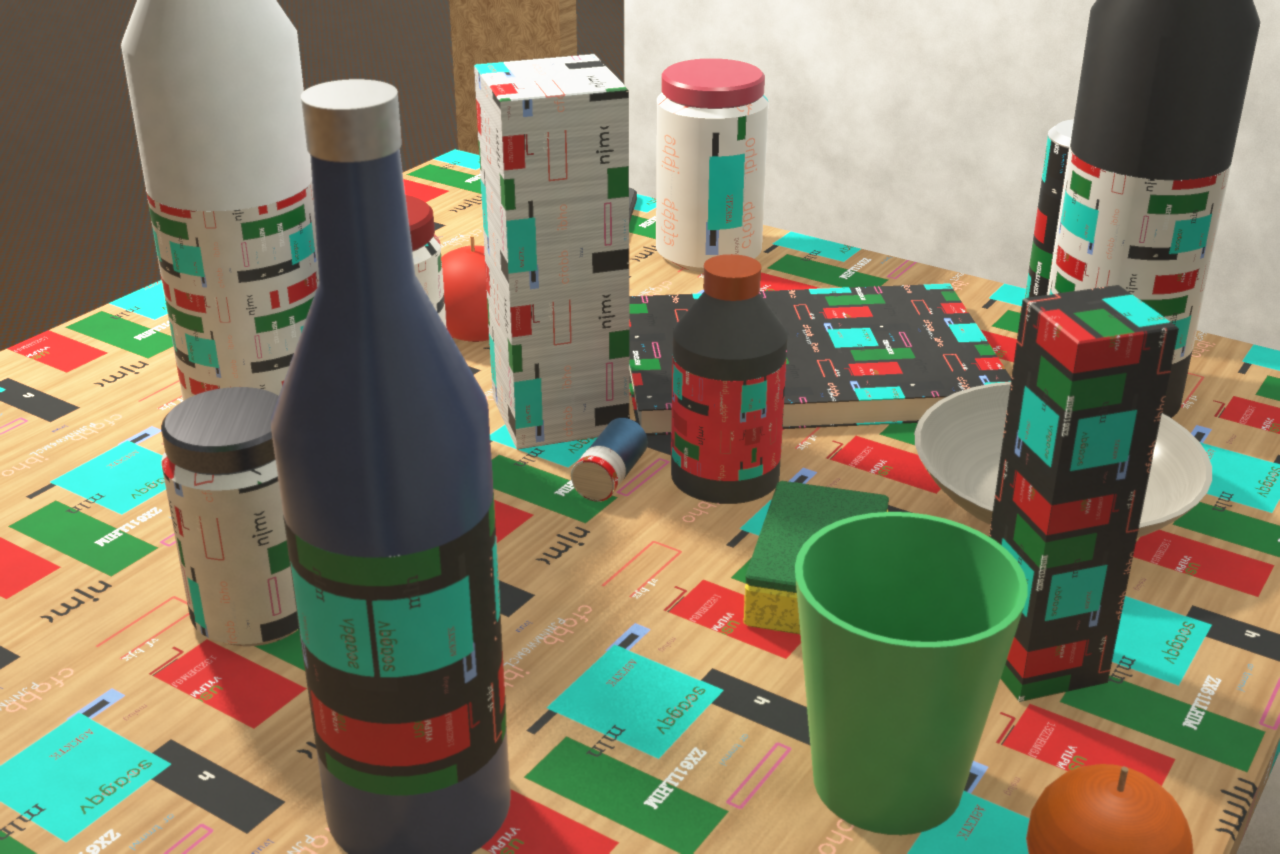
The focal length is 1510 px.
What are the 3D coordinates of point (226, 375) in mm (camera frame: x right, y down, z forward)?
(-226, -28, 825)

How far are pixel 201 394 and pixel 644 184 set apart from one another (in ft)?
3.04

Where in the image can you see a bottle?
(389, 514)

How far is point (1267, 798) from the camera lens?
57.53 inches

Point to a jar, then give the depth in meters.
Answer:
(229, 516), 0.670 meters

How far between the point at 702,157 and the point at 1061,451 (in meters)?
0.48

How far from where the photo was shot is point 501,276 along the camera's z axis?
836 mm

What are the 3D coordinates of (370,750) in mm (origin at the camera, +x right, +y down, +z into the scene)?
(-101, 121, 562)

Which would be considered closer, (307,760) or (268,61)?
(307,760)

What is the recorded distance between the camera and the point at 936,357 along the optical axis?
3.061 feet

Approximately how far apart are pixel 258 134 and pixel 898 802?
1.484ft

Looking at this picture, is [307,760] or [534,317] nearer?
[307,760]

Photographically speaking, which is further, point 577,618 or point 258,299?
point 258,299

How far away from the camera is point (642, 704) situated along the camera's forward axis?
0.68m

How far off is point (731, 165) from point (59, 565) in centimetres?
51.6

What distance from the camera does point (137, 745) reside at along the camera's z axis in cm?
65.5

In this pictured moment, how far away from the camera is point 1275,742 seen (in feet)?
2.16

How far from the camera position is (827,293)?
39.91 inches

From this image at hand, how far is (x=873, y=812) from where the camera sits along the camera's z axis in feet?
1.98
